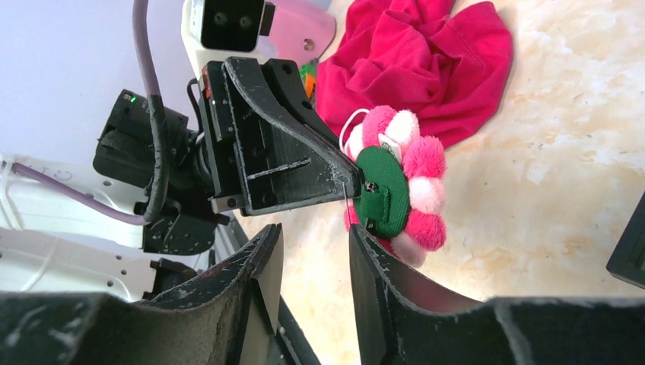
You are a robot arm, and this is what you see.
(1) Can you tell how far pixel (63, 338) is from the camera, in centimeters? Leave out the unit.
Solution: 3.1
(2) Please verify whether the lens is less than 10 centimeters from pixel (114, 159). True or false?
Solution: False
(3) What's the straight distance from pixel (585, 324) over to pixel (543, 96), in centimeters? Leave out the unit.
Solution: 26.7
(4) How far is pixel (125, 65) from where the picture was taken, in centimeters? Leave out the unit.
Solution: 60.1
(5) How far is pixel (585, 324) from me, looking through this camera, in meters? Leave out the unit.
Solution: 0.032
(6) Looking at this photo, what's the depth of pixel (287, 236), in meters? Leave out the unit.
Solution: 0.476
